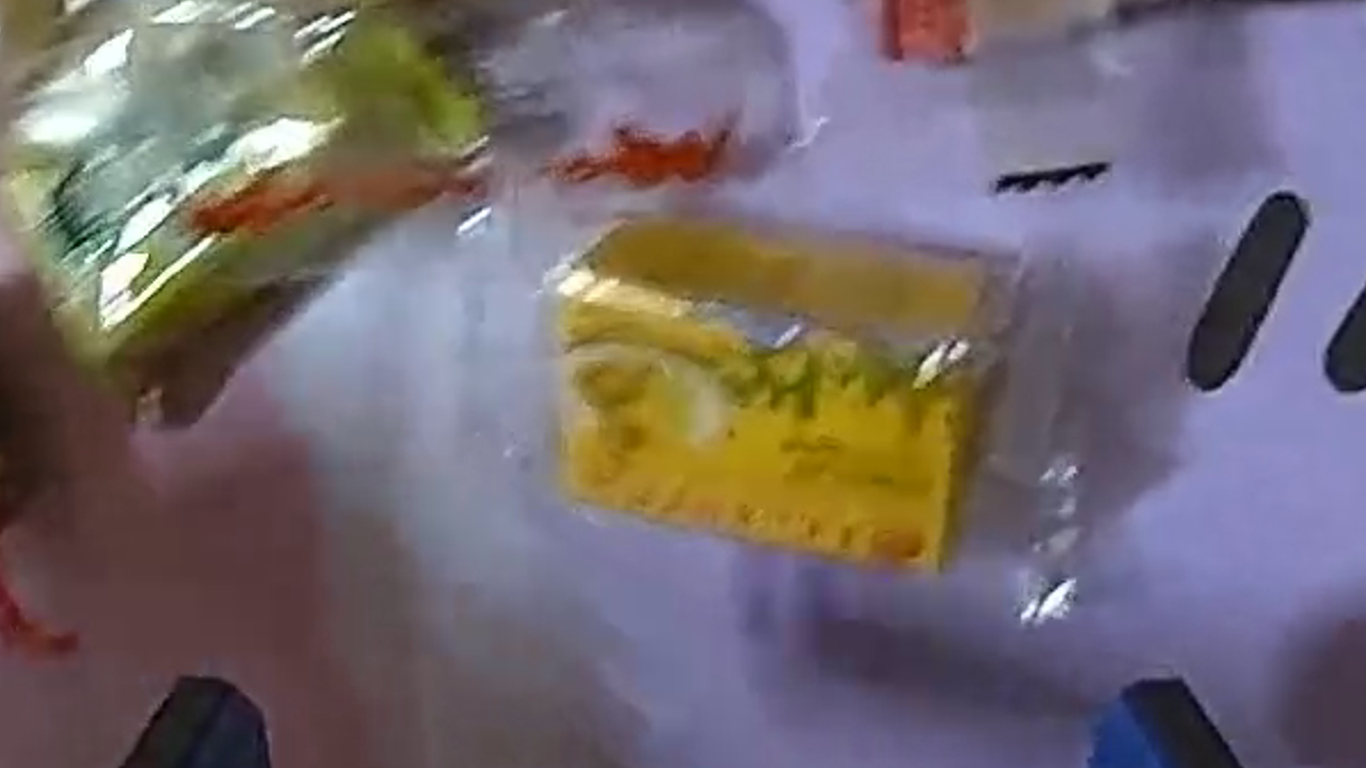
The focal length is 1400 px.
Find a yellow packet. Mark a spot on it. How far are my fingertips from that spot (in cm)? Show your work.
Where the fingertips would meet: at (691, 715), depth ≈ 12.9 cm
Yellow packet: at (777, 392), depth ≈ 13.2 cm
Ahead = object depth - fingertip depth = 13.2 - 12.9 = 0.3 cm
Right of the fingertips ≈ 0.8 cm
Down from the fingertips ≈ -3.1 cm
Total distance = √(ahead² + right² + down²) = √(0.3² + 0.8² + (-3.1)²) = 3.2 cm
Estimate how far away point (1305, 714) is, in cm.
13.9
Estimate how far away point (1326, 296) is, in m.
0.134
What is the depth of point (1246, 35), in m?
0.134
